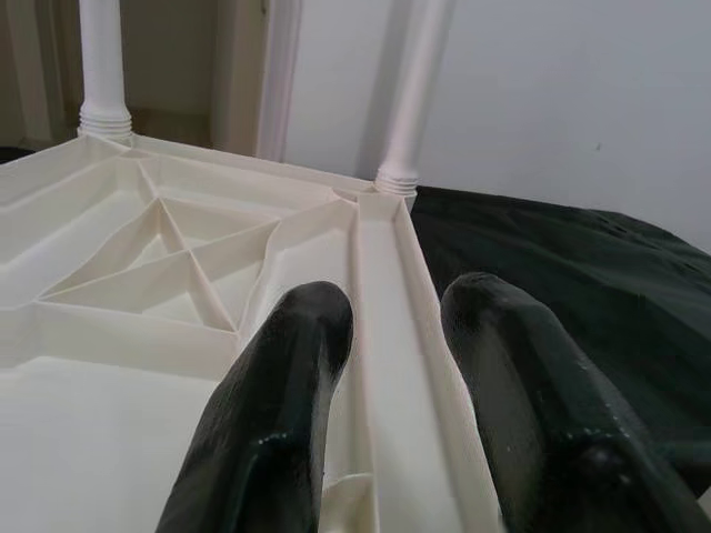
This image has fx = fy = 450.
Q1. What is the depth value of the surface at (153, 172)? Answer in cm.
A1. Somewhere near 43.1 centimeters.

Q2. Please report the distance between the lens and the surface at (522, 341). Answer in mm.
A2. Approximately 69 millimeters.

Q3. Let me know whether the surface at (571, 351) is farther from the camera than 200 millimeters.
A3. no

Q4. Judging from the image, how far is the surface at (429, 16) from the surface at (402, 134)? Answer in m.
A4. 0.130 meters

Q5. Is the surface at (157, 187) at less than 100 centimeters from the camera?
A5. yes

